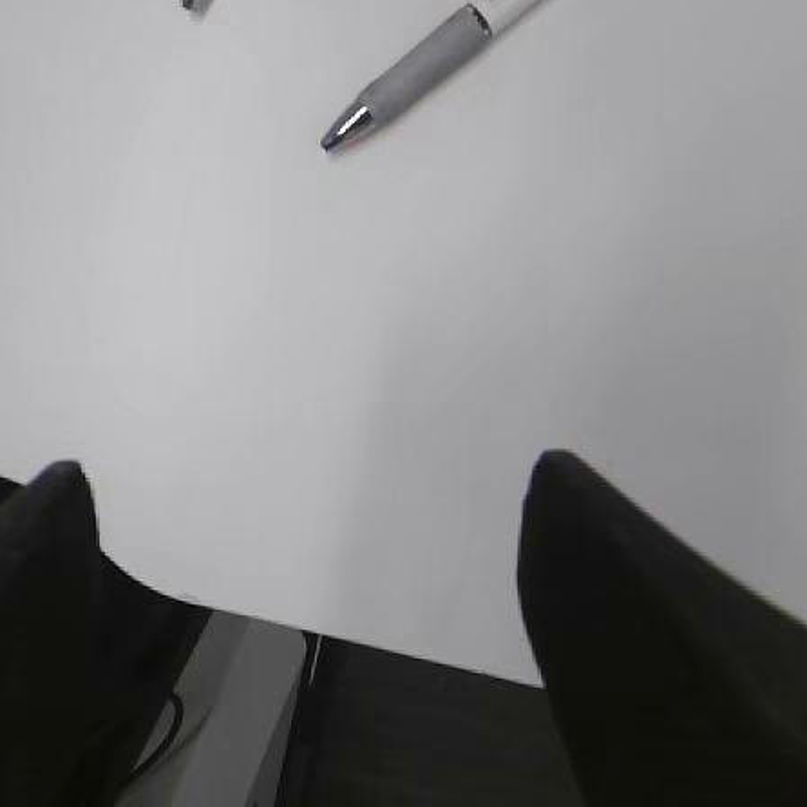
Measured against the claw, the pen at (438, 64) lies right.
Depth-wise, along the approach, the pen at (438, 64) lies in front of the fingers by 14.7 cm.
